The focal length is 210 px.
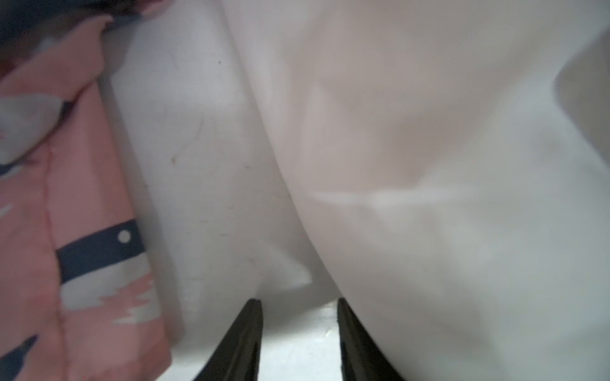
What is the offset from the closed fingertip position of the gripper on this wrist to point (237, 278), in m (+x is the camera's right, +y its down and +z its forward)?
(-0.029, -0.012, 0.001)

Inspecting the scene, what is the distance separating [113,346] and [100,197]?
0.05 metres

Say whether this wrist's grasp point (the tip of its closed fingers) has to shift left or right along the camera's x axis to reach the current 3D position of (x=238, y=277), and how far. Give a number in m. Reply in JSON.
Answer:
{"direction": "left", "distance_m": 0.029}

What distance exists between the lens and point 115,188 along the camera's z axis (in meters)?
0.08

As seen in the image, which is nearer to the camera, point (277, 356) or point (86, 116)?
point (86, 116)

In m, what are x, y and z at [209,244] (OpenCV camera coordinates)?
(-0.040, 0.023, 0.092)

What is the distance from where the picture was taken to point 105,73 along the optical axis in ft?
0.25

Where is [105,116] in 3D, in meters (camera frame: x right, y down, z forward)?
(-0.072, -0.024, 0.078)

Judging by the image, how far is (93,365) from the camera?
6.6 centimetres

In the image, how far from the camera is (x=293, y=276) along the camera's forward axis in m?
0.10

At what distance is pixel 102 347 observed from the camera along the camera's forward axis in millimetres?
68

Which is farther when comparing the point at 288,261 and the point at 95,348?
the point at 288,261

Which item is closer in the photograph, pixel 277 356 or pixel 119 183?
pixel 119 183

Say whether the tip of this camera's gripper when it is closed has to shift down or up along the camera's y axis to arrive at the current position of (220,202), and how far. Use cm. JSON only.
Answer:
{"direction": "up", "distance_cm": 4.5}

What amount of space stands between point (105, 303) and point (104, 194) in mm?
34

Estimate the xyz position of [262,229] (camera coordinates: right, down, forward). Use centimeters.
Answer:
(-1.8, 1.8, 9.6)

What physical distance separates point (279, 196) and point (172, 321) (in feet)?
0.22

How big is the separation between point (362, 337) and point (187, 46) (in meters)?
0.12

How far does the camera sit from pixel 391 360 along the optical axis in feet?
0.36

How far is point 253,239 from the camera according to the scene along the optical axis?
0.10m

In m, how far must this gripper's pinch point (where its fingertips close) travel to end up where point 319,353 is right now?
0.03

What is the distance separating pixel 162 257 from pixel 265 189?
0.05 metres

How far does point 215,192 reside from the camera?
90 mm

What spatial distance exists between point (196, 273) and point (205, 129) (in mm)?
57

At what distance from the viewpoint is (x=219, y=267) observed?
0.308 ft
